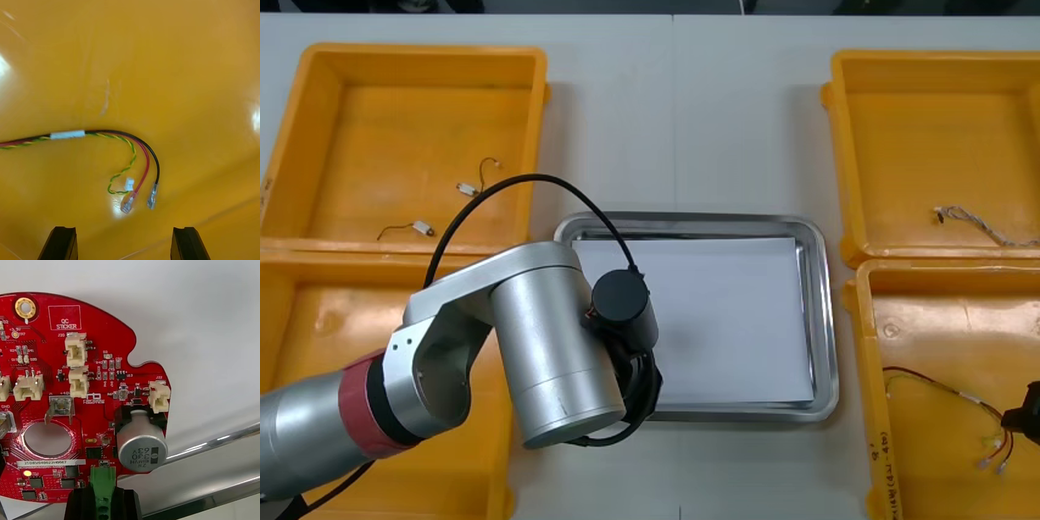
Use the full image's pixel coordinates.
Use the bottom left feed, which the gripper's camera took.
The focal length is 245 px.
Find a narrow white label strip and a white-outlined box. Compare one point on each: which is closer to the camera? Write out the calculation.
Narrow white label strip: at (50, 463), depth ≈ 11.2 cm
White-outlined box: at (65, 318), depth ≈ 8.6 cm
Comparison: 8.6 < 11.2
Closer: white-outlined box
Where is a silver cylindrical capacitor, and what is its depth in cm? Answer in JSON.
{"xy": [143, 445], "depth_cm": 9.0}
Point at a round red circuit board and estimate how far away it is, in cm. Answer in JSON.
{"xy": [56, 395], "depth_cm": 9.8}
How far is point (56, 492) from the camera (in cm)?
12.0
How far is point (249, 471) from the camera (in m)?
0.122
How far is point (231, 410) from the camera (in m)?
0.135
